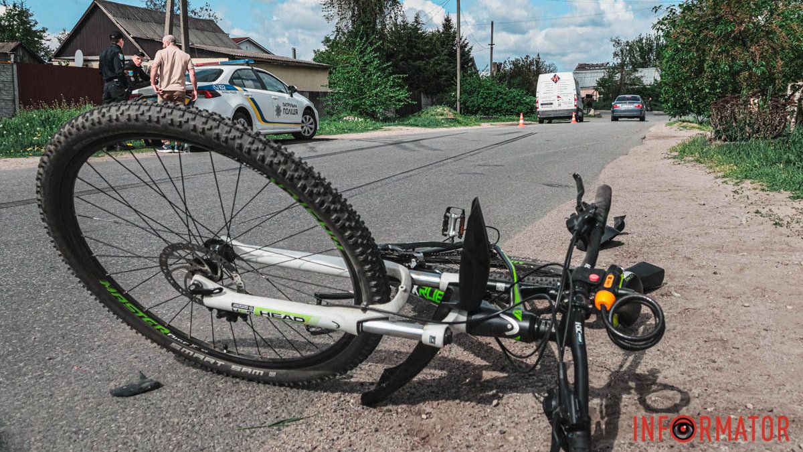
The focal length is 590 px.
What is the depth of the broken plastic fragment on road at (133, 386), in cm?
234.4
